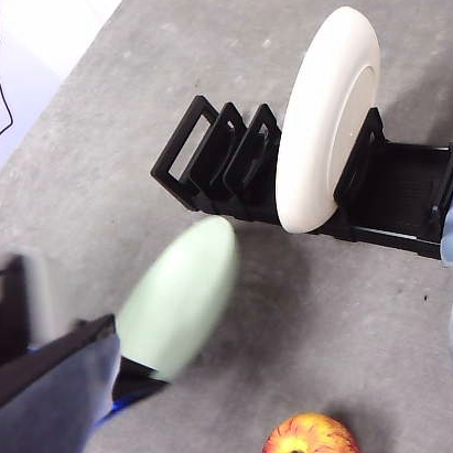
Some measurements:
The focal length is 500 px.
The gripper's remaining advance to be level with the cream-white plate at (326, 118) is 10.1 inches.
The side offset from the fingertips to the plate rack at (390, 206) works out to 4.1 inches right.
Compared with the jaws, the cream-white plate at (326, 118) is off to the right.
Measured in the wrist cam image, the cream-white plate at (326, 118)'s vertical distance from the end effector's aim line is 0.7 inches up.
Measured from the camera, the plate rack at (390, 206) is 19.7 inches away.
